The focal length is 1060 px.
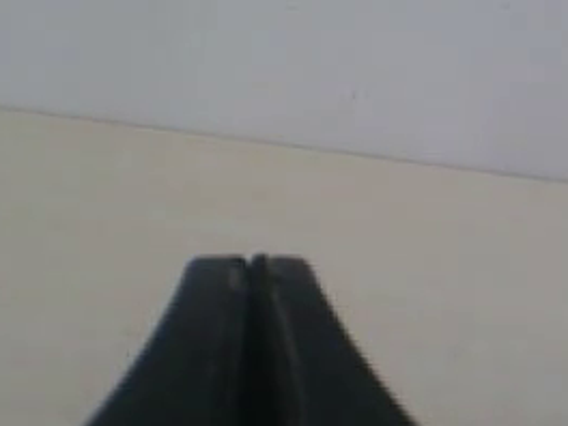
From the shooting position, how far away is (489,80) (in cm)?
72.5

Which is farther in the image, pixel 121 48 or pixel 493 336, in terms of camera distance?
pixel 121 48

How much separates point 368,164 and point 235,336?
63.9 centimetres

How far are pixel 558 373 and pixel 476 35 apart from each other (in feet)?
0.80

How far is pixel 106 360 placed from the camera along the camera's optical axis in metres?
0.48

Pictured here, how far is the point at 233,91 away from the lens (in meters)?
0.70

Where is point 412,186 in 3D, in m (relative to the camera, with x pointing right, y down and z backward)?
(0.086, -0.018, -0.717)

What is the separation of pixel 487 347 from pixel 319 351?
0.48 metres

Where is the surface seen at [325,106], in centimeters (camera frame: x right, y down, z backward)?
(2.9, -7.2, -71.6)

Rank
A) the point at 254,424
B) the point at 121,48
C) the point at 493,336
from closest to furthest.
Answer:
the point at 254,424
the point at 493,336
the point at 121,48

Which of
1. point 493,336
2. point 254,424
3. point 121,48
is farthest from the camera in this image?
point 121,48

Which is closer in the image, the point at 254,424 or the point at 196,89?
the point at 254,424

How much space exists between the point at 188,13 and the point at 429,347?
0.846 ft

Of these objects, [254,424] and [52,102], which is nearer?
[254,424]

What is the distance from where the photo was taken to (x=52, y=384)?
46.3cm

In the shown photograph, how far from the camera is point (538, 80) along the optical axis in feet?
2.40

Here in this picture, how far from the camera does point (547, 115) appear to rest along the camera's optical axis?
74.8 cm

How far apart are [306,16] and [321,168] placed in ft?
0.34

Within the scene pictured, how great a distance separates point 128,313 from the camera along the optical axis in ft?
1.70

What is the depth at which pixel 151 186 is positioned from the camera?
0.63 meters

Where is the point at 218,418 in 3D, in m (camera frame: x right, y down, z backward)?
(-0.005, 0.016, -0.086)

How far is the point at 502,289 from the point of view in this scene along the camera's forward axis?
0.62 metres
